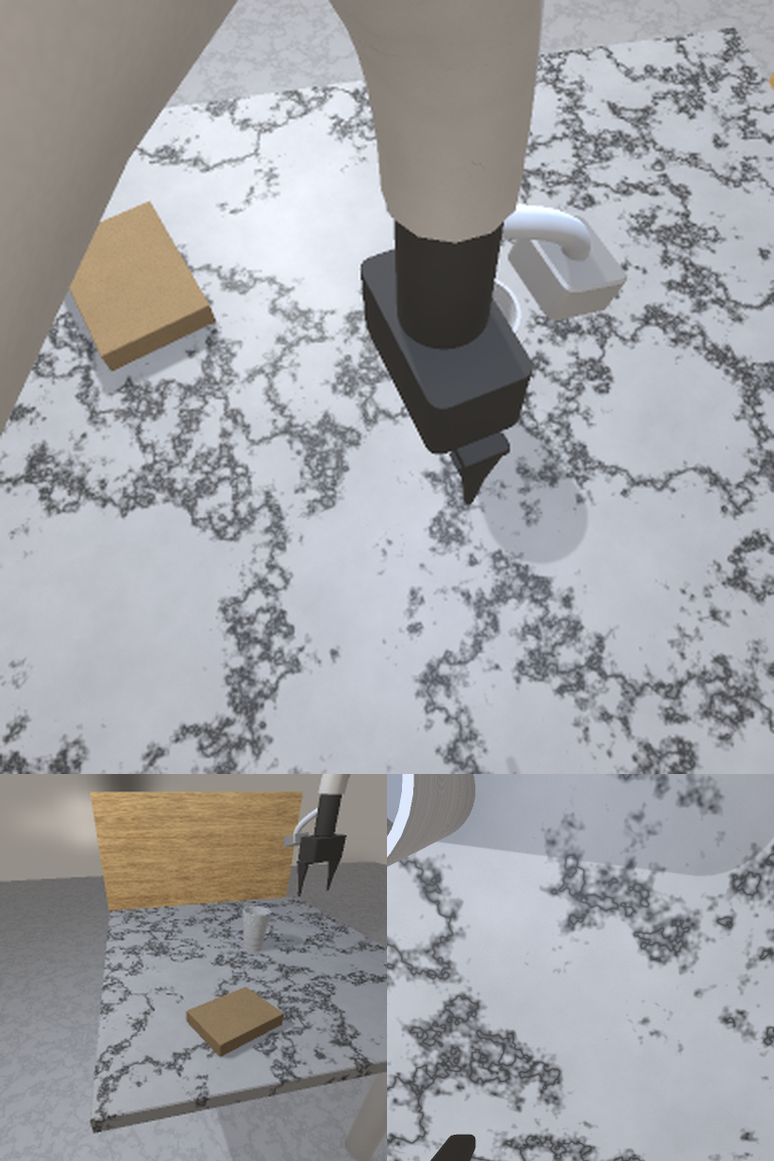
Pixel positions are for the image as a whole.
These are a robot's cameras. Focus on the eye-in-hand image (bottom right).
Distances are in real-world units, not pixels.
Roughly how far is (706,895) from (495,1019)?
12.7 centimetres

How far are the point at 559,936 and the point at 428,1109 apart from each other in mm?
124

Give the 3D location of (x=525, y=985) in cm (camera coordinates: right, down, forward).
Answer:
(-2.8, 1.0, 27.6)

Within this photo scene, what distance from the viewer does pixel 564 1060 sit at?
286 millimetres

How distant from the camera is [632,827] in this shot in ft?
0.823

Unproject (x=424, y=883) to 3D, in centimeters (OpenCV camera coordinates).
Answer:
(-7.5, -4.1, 26.4)

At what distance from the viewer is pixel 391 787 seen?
0.816 feet

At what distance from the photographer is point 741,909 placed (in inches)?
10.17

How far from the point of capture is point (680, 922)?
26.2 centimetres

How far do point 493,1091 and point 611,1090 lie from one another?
0.212ft

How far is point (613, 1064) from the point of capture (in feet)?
0.936

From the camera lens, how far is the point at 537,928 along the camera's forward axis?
0.876 ft

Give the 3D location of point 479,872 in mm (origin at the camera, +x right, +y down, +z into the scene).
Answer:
(-49, -46, 261)

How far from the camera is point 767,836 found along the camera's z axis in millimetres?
248

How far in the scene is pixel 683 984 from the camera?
27.1cm

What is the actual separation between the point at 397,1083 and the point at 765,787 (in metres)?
0.243
